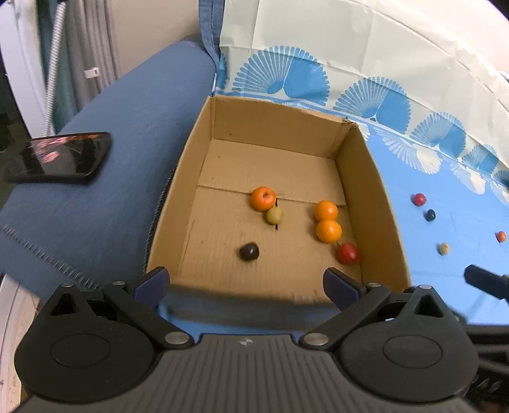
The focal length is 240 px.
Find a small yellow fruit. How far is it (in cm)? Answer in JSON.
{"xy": [273, 217], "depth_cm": 36.1}
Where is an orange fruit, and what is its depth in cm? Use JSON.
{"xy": [329, 231], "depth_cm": 33.9}
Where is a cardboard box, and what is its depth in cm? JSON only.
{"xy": [242, 145], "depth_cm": 46.7}
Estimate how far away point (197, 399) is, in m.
0.038
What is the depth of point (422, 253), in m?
0.395
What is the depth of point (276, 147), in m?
0.473
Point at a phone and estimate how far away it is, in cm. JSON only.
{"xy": [62, 158], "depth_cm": 21.1}
